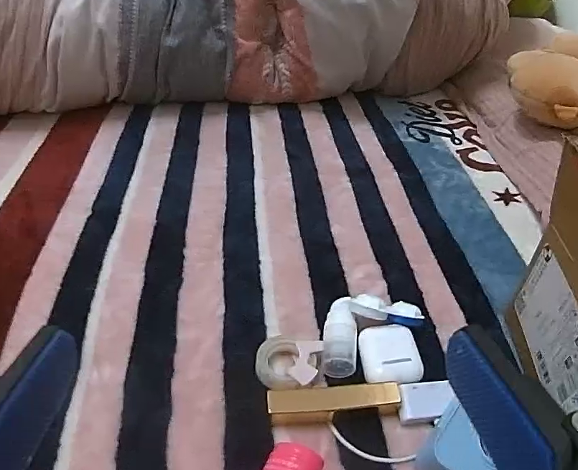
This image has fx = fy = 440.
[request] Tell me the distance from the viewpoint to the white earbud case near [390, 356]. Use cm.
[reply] The distance from the camera to the white earbud case near [390, 356] is 29.7 cm.
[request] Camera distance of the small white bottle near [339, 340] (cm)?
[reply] In this image, the depth of the small white bottle near [339, 340] is roughly 30.6 cm.
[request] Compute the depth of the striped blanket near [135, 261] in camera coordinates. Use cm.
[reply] The camera sees the striped blanket near [135, 261] at a depth of 36.1 cm.
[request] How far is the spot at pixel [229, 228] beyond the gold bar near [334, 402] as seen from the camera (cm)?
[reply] The extra depth of the spot at pixel [229, 228] over the gold bar near [334, 402] is 13.8 cm.
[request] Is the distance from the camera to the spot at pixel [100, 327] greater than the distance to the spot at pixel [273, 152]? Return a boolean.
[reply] false
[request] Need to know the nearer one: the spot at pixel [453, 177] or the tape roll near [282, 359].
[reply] Between the spot at pixel [453, 177] and the tape roll near [282, 359], the one closer to the camera is the tape roll near [282, 359].
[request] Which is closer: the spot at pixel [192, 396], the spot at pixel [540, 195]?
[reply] Of the spot at pixel [192, 396] and the spot at pixel [540, 195], the lower depth value goes to the spot at pixel [192, 396].
